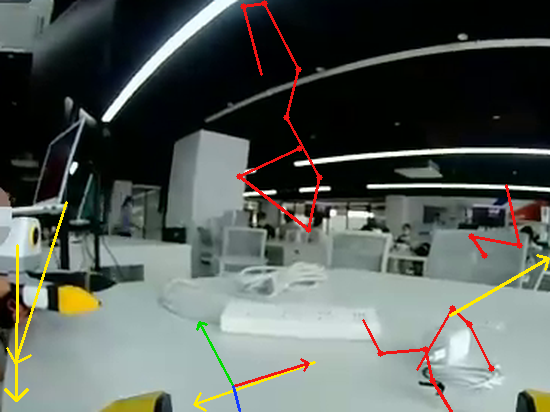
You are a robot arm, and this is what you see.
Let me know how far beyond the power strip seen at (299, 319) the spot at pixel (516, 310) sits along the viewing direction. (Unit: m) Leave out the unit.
0.11
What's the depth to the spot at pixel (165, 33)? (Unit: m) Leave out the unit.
2.83
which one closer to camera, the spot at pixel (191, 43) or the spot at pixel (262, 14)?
spot at pixel (262, 14)
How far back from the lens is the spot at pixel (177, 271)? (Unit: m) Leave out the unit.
2.29
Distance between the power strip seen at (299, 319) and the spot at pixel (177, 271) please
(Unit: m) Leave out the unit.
2.10
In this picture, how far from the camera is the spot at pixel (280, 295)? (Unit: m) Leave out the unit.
0.66
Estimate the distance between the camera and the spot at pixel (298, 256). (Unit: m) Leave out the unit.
3.34
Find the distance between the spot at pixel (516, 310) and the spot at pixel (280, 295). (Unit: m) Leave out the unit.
0.52
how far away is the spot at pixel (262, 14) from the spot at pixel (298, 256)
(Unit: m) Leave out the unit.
2.53
